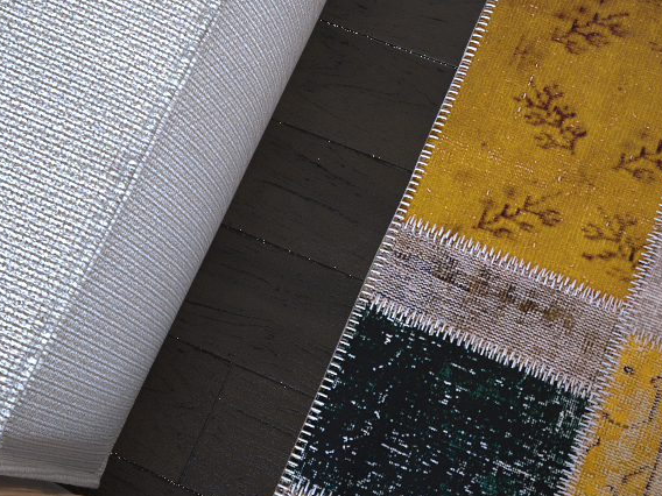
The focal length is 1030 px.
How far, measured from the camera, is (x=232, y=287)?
1249mm

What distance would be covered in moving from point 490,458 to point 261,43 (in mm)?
521

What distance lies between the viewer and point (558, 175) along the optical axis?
1.24 m

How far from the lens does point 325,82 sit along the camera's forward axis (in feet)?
4.30

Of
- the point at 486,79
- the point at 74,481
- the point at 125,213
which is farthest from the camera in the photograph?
the point at 486,79

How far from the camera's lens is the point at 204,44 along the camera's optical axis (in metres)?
0.98

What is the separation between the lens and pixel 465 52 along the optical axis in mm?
1297

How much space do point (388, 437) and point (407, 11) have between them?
54cm

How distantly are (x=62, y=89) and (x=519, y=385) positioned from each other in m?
0.60

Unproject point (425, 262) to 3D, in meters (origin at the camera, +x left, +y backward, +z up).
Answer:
(-0.11, -1.23, -0.02)

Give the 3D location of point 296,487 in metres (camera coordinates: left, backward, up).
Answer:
(0.04, -1.17, -0.27)

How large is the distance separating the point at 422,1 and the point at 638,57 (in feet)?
0.92

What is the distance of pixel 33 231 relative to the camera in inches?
35.7

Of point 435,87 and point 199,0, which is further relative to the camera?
point 435,87

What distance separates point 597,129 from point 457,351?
32 centimetres

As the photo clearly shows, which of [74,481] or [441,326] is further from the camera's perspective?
[441,326]

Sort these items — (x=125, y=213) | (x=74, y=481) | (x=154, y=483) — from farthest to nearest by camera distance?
(x=154, y=483) > (x=74, y=481) > (x=125, y=213)

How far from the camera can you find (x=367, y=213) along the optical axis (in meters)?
1.26

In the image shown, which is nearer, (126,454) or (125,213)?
(125,213)

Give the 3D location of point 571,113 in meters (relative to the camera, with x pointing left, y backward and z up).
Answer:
(-0.30, -1.26, 0.17)

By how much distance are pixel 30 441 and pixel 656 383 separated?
676 mm

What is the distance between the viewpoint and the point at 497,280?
1214 mm

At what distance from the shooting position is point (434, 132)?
127 cm
